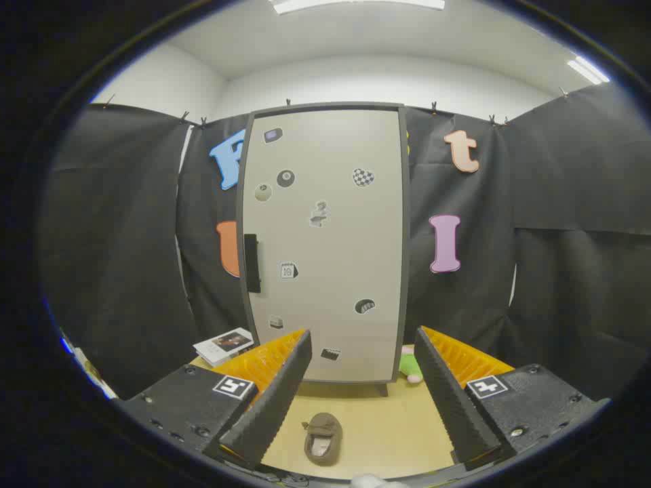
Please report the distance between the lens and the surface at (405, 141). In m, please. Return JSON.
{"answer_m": 0.385}
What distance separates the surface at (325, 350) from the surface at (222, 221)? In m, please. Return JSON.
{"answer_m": 0.993}
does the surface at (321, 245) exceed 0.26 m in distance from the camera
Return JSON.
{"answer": true}
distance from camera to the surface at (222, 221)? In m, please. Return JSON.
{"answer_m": 1.150}
